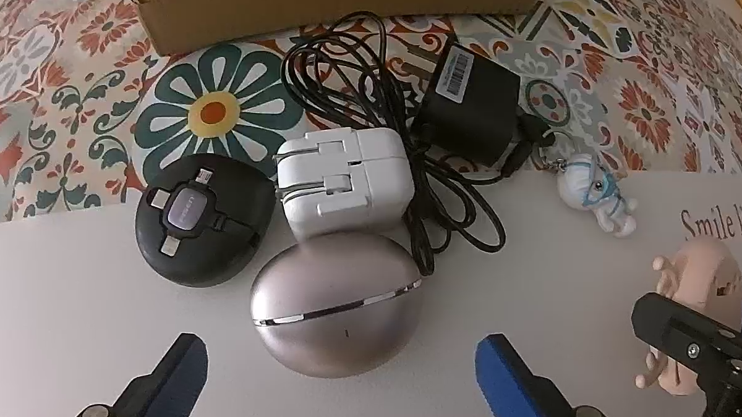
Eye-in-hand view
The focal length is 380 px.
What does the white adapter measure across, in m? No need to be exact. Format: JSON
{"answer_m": 0.04}
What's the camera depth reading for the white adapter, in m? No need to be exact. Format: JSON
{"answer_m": 0.12}
